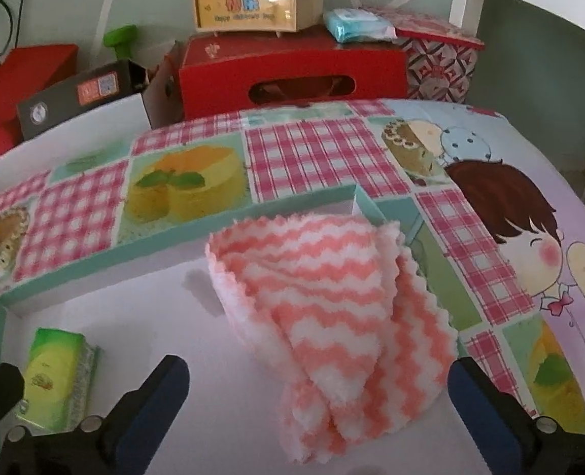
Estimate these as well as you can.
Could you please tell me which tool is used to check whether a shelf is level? A spirit level
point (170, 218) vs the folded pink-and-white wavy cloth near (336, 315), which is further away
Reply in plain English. As for point (170, 218) and the folded pink-and-white wavy cloth near (336, 315), the farther away is point (170, 218).
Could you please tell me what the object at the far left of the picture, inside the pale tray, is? A small green block
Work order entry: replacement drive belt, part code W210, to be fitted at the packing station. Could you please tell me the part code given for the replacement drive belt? The part code for the replacement drive belt is W210.
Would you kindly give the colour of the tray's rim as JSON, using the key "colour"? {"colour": "green"}
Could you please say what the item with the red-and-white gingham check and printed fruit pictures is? It is a patterned table covering.
